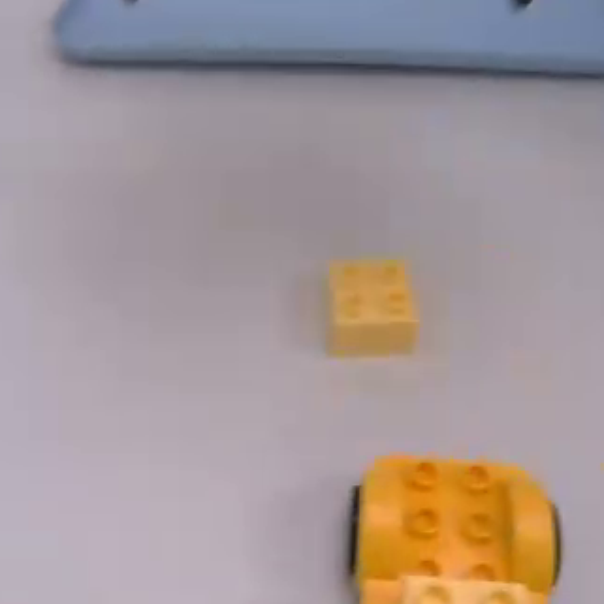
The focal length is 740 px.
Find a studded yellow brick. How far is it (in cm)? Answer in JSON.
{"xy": [371, 303], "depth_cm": 28.6}
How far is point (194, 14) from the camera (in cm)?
50.2
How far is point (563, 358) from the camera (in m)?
0.29
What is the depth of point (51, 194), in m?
0.37
